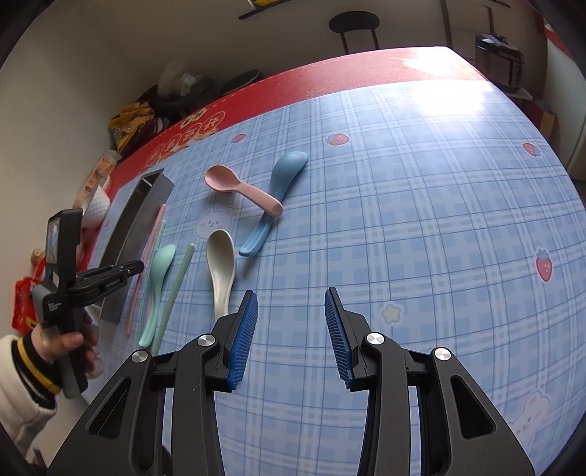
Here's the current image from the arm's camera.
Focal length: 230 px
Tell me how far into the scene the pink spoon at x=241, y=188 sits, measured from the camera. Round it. 25 cm
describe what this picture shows A wrist-camera view of black gripper fingers over a table with a blue and white checkered cloth, with colored spoons, thin sticks and a dark tray on it, and a person's hand holding a black device at the left.
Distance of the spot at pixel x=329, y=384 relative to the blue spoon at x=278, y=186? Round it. 20 cm
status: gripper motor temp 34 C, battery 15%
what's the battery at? 15%
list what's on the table spoons, chopsticks, a dark tray, checkered tablecloth
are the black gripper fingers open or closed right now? open
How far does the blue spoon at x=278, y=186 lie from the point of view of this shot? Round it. 24 cm
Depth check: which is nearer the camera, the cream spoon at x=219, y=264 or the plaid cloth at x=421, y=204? the plaid cloth
